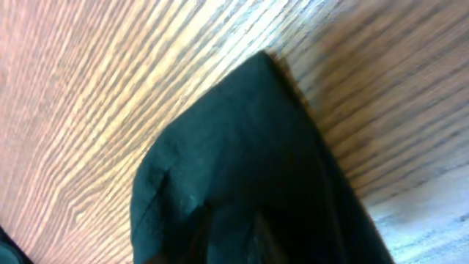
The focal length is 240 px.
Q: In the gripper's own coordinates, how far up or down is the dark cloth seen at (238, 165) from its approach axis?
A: up: 0.8 inches
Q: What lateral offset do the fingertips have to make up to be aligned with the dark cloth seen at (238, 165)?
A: right: 0.1 inches
